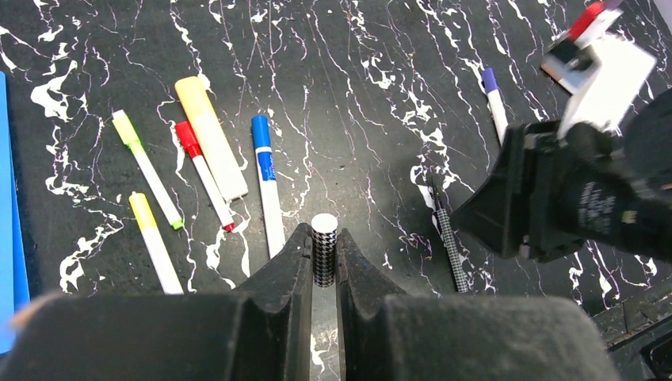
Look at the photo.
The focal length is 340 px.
1. The spot at pixel x=48, y=290 is how far from the camera? Use a full sentence.
The spot at pixel x=48, y=290 has a depth from the camera of 0.258 m.
2. Which object lies further away from the lens, the spot at pixel x=436, y=228 or the spot at pixel x=596, y=145? Use a full sentence.
Comparing the spot at pixel x=436, y=228 with the spot at pixel x=596, y=145, the object at greater depth is the spot at pixel x=436, y=228.
3. Which one is closer up, the spot at pixel x=370, y=284 or the spot at pixel x=407, y=273? Use a full sentence.
In the comparison between the spot at pixel x=370, y=284 and the spot at pixel x=407, y=273, the closer to the camera is the spot at pixel x=370, y=284.
4. what is distance of the spot at pixel x=81, y=123 to the camera
Use a full sentence.
The scene depth at the spot at pixel x=81, y=123 is 0.292 m.
5. what depth is the spot at pixel x=349, y=16 at
Use a full sentence.
The spot at pixel x=349, y=16 appears at a camera distance of 0.391 m.
6. Next, the distance between the spot at pixel x=436, y=228 and the spot at pixel x=407, y=273. Use a full sentence.
Measured in 3D, the distance from the spot at pixel x=436, y=228 to the spot at pixel x=407, y=273 is 0.057 m.
7. How far is it from the spot at pixel x=81, y=123 over to the spot at pixel x=370, y=284? Use a full sentence.
distance from the spot at pixel x=81, y=123 to the spot at pixel x=370, y=284 is roughly 0.317 m
